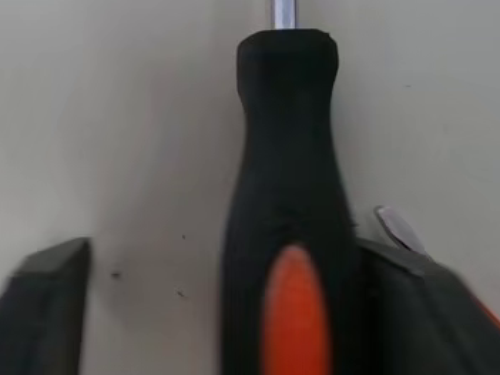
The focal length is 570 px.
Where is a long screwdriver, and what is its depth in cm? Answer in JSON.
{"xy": [292, 350], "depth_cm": 8.2}
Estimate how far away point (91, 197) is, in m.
0.102
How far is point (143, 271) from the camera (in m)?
0.098
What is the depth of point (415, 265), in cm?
8.4
